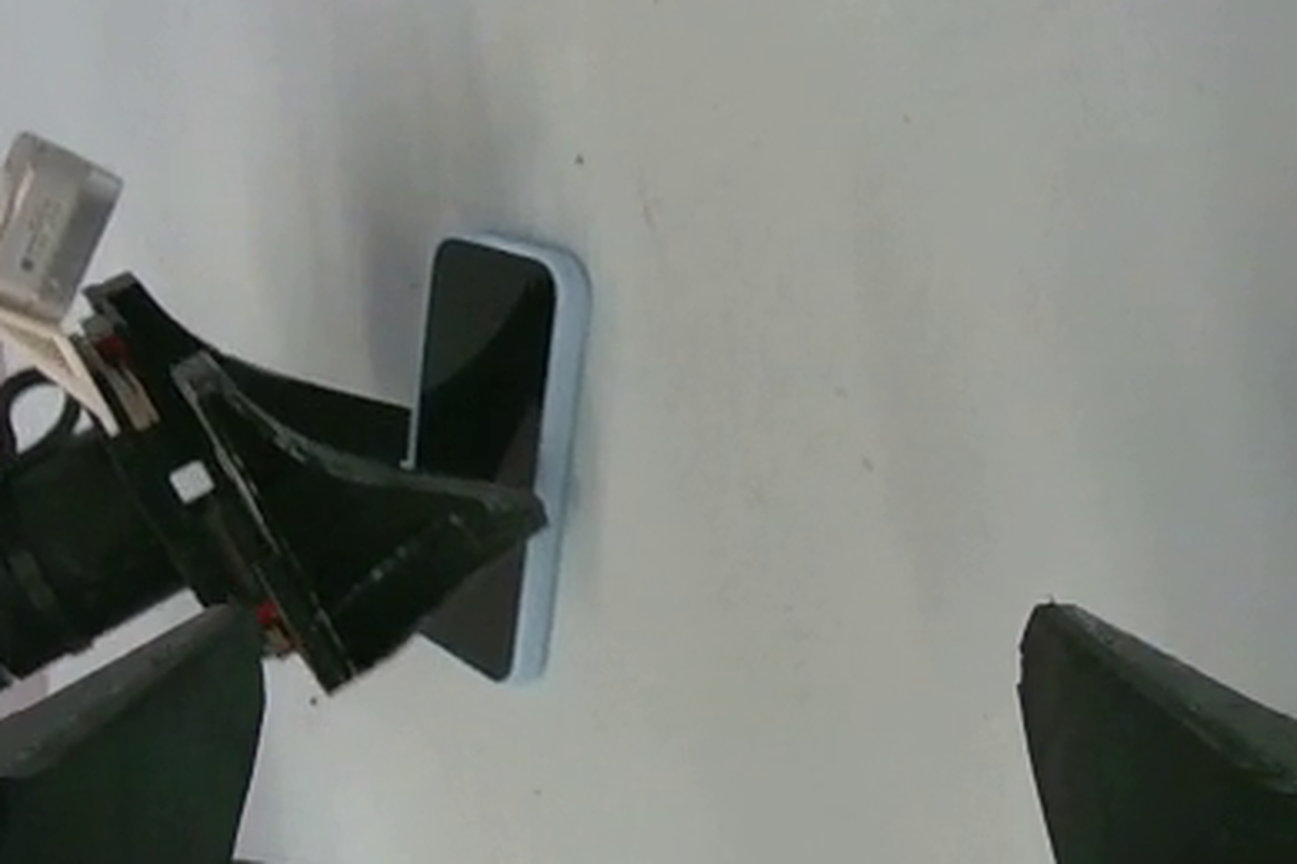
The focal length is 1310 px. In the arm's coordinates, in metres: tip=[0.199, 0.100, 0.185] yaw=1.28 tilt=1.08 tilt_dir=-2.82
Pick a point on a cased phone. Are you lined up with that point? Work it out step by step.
Cased phone: pixel (505, 421)
Going straight down, the gripper lands at: (1278, 507)
Gap right in the image ≈ -0.249 m
Gap up in the image ≈ 0.011 m
Image right, in the arm's axes = (cos(yaw), sin(yaw)) = (cos(1.28), sin(1.28)) = (0.287, 0.958)
Image up, in the arm's axes = (-sin(yaw), cos(yaw)) = (-0.958, 0.287)
Move = gap right · image right + gap up · image up = -0.249 · (0.287, 0.958) + 0.011 · (-0.958, 0.287) = (-0.082, -0.235) m
New position = tip + move = (0.199, 0.100) + (-0.082, -0.235) = (0.117, -0.135) m
Length of the move = √((-0.082)² + (-0.235)²) = 0.249 m
Lined up (within 0.02 m)? 0.249 ≥ 0.02, so no
